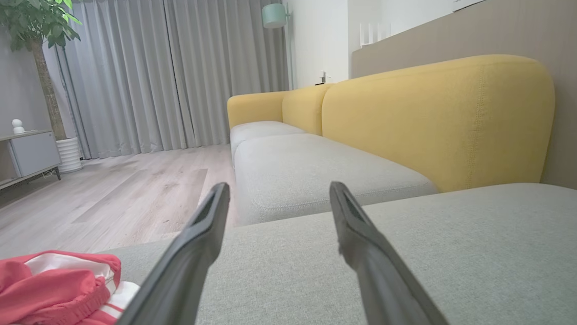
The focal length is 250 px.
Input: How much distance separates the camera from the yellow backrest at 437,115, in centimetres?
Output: Depth: 77.3 centimetres.
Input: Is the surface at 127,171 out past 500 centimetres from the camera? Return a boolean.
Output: false
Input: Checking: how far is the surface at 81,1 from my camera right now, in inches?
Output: 113.6 inches or so.
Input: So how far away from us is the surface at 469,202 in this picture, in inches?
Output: Estimated at 19.0 inches.
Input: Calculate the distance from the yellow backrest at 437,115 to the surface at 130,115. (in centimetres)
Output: Just about 364.3 centimetres.
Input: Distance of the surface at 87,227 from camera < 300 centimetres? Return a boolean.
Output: true
